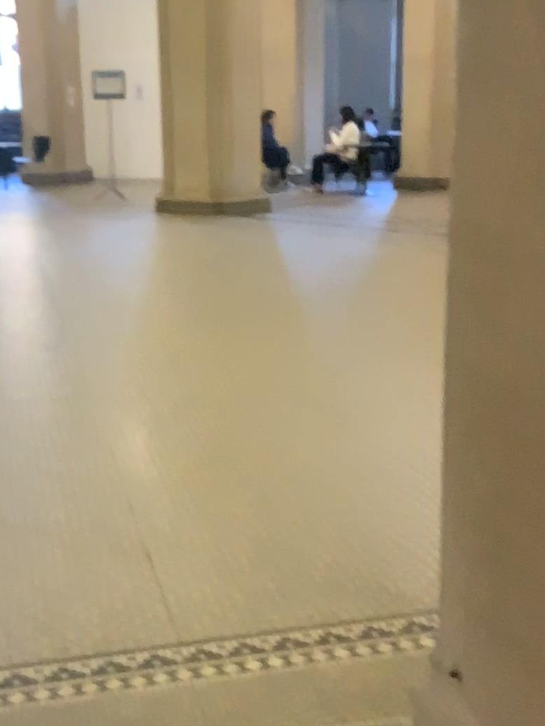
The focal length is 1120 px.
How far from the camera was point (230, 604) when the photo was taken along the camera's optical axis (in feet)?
11.1

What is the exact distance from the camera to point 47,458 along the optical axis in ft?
15.4

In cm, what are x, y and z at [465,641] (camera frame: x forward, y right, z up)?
(223, 38, -55)

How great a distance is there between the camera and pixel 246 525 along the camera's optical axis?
3.97 m

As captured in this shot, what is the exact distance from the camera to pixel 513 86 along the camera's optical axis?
1852mm

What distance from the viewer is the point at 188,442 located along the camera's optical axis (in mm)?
4866

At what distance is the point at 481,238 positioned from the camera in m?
1.99

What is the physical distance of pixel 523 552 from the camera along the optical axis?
1963 millimetres

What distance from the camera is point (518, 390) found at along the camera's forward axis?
75.6 inches

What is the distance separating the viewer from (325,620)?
10.8ft
